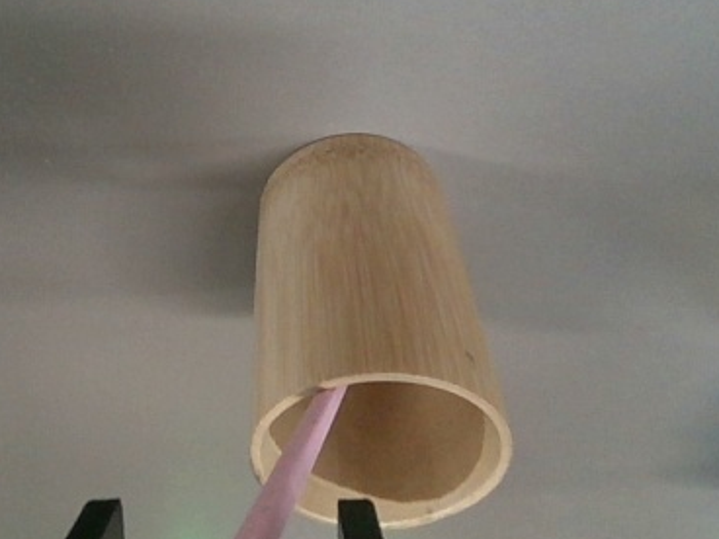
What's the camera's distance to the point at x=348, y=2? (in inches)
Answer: ~10.4in.
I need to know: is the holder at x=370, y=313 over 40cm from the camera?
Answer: No.
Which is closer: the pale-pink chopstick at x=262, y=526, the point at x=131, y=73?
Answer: The pale-pink chopstick at x=262, y=526.
